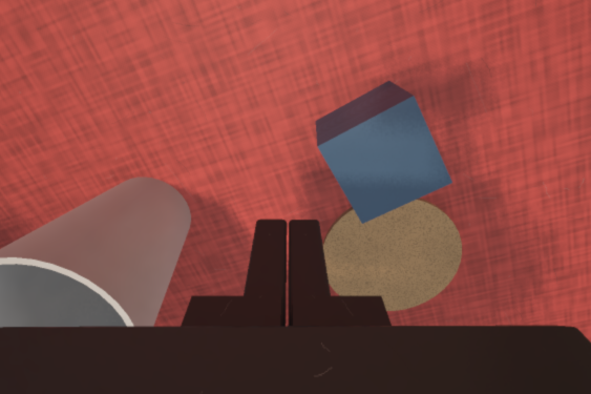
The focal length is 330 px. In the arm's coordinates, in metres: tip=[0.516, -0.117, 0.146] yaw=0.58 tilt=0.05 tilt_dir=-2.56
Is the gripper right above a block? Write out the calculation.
Block: at (381, 151)
Going straight down, the gripper lands at: (296, 151)
Offset right in the picture ≈ 0.042 m
Offset up in the picture ≈ 0.018 m
Picture right, in the arm's axes = (cos(yaw), sin(yaw)) = (cos(0.58), sin(0.58)) = (0.836, 0.548)
Picture up, in the arm's axes = (-sin(yaw), cos(yaw)) = (-0.548, 0.836)
Move = offset right × picture right + offset up × picture up = 0.042 × (0.836, 0.548) + 0.018 × (-0.548, 0.836) = (0.025, 0.038) m
Target = tip + move = (0.516, -0.117) + (0.025, 0.038) = (0.541, -0.079) m
Length of the move = √(0.025² + 0.038²) = 0.045 m
Lined up (within 0.02 m)? 0.045 ≥ 0.02, so no
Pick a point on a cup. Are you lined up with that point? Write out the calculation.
Cup: at (91, 250)
Going straight down, the gripper lands at: (296, 151)
Offset right in the picture ≈ -0.083 m
Offset up in the picture ≈ -0.016 m
Picture right, in the arm's axes = (cos(yaw), sin(yaw)) = (cos(0.58), sin(0.58)) = (0.836, 0.548)
Picture up, in the arm's axes = (-sin(yaw), cos(yaw)) = (-0.548, 0.836)
Move = offset right × picture right + offset up × picture up = -0.083 × (0.836, 0.548) + (-0.016) × (-0.548, 0.836) = (-0.061, -0.059) m
Target = tip + move = (0.516, -0.117) + (-0.061, -0.059) = (0.455, -0.176) m
Length of the move = √((-0.061)² + (-0.059)²) = 0.085 m
Lined up (within 0.02 m)? 0.085 ≥ 0.02, so no
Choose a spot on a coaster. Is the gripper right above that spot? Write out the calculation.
Coaster: at (394, 254)
Going straight down, the gripper lands at: (296, 151)
Offset right in the picture ≈ 0.071 m
Offset up in the picture ≈ -0.074 m
Picture right, in the arm's axes = (cos(yaw), sin(yaw)) = (cos(0.58), sin(0.58)) = (0.836, 0.548)
Picture up, in the arm's axes = (-sin(yaw), cos(yaw)) = (-0.548, 0.836)
Move = offset right × picture right + offset up × picture up = 0.071 × (0.836, 0.548) + (-0.074) × (-0.548, 0.836) = (0.100, -0.023) m
Target = tip + move = (0.516, -0.117) + (0.100, -0.023) = (0.616, -0.140) m
Length of the move = √(0.100² + (-0.023)²) = 0.103 m
Lined up (within 0.02 m)? 0.103 ≥ 0.02, so no
